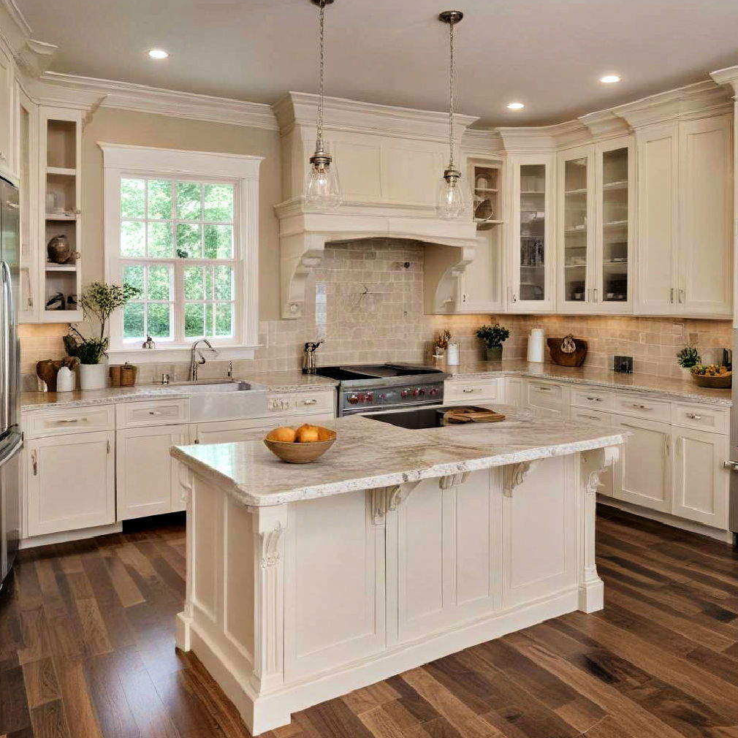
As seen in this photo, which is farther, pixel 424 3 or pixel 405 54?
pixel 405 54

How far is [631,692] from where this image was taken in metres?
2.79

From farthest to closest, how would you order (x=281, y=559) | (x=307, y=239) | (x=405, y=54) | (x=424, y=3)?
(x=307, y=239)
(x=405, y=54)
(x=424, y=3)
(x=281, y=559)

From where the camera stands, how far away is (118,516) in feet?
15.3

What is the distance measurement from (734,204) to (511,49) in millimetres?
1671

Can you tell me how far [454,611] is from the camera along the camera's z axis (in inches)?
123

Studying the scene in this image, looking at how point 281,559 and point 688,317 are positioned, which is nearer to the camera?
point 281,559

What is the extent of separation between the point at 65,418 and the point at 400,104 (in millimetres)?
3184

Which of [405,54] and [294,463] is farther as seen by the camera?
[405,54]

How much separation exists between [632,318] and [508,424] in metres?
2.84

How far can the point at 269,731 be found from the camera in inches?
101

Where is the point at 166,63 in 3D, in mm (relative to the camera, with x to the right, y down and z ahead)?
(-1239, -1871, 4482)

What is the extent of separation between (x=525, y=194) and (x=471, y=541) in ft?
12.7

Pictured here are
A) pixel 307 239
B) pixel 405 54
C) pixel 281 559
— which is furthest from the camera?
pixel 307 239

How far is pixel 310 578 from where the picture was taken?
273 centimetres

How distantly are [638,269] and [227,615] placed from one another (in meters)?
3.93

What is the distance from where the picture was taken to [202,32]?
396cm

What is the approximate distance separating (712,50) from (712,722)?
3587mm

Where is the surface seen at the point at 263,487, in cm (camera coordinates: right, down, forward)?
(-35, 39, 241)

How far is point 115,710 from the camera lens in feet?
8.78

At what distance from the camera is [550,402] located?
577cm

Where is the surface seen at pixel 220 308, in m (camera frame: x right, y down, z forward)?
(-1.13, -0.46, 5.59)

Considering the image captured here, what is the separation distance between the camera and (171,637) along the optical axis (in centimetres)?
326
